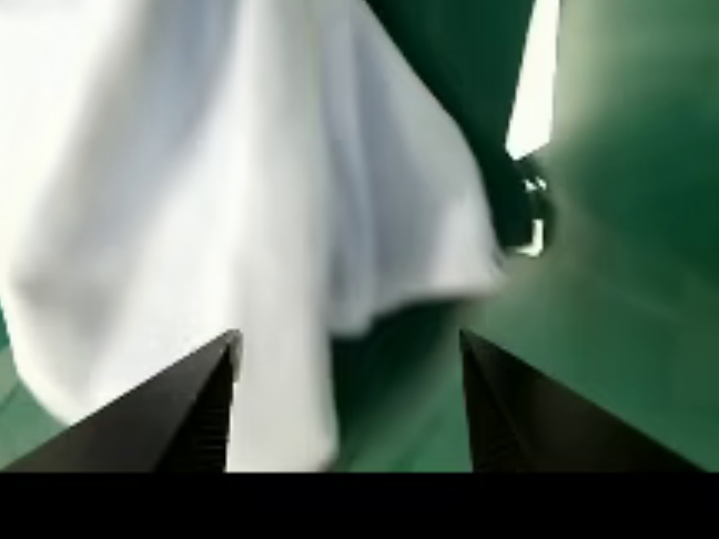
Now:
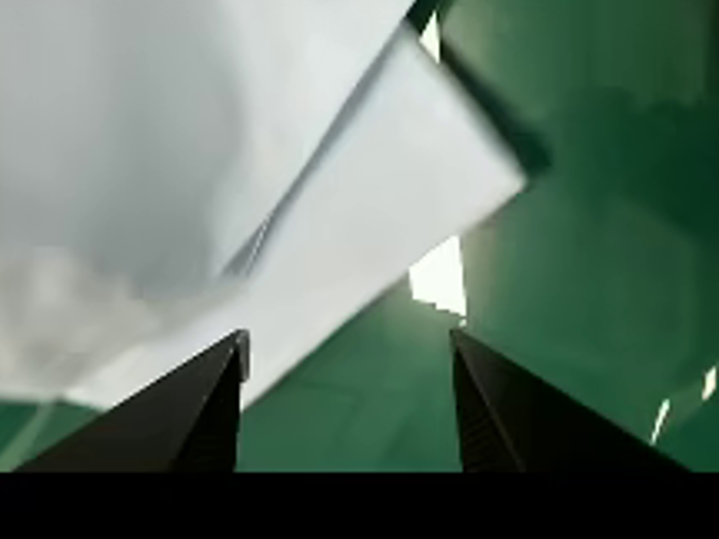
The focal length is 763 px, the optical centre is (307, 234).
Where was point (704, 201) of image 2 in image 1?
out of view
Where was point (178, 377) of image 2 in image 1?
on the gripper
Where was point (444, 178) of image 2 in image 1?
out of view
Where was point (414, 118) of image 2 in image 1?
out of view
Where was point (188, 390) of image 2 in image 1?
on the gripper
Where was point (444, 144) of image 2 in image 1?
out of view
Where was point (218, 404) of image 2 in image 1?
on the gripper
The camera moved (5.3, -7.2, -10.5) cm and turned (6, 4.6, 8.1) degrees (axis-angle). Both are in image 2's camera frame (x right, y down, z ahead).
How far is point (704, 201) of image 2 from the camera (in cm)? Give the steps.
Same point in image 1: out of view, so can't triangulate
Depth by eye: about 20.4 cm
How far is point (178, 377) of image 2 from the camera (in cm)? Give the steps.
Same point in image 1: it moves with the camera, so can't triangulate
Depth by eye: about 13.9 cm
